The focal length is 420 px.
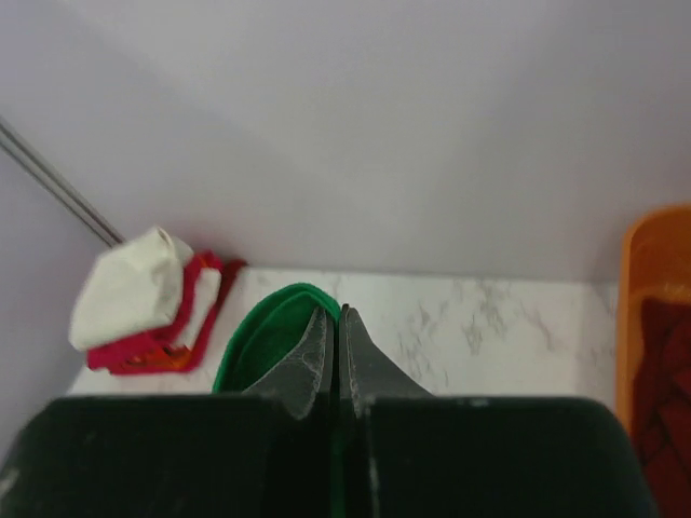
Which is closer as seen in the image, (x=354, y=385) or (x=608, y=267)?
(x=354, y=385)

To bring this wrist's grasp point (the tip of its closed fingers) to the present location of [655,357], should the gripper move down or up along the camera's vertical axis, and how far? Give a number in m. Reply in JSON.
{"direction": "down", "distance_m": 0.095}

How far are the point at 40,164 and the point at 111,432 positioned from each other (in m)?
0.942

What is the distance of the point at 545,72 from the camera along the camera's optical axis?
415 millimetres

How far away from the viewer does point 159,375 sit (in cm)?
76.3

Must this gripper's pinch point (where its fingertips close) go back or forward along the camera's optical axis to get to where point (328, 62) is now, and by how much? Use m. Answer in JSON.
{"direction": "forward", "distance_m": 0.321}

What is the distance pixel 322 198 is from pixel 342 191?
0.040m

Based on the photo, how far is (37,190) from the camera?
79.2 centimetres

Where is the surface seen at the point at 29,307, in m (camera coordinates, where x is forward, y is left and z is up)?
(0.787, 0.592, -0.089)

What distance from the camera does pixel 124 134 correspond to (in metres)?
0.658

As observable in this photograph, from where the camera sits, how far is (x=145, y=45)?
52.0 cm

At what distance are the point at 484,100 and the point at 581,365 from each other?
1.222 feet

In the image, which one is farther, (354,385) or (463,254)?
(463,254)

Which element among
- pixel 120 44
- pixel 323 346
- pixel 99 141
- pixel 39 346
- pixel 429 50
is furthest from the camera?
pixel 39 346

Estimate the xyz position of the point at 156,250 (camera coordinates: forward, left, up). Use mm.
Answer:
(713, 318, 16)

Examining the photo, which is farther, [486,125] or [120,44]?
[120,44]

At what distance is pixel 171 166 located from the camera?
0.692m

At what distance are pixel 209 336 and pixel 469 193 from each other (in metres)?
0.526

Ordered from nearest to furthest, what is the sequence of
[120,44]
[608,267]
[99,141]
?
[120,44]
[608,267]
[99,141]

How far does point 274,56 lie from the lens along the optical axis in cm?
48.3

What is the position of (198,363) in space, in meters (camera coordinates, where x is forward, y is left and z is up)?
(0.743, 0.257, -0.182)

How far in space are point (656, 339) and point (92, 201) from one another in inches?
38.41

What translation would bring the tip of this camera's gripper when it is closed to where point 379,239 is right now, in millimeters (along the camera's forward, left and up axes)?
(543, -61, 55)

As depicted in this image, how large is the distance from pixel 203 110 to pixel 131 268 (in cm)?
32.3

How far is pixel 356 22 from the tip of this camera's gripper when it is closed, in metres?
0.383

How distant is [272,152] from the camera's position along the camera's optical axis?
60.4 cm

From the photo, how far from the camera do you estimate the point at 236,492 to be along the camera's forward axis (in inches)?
1.18
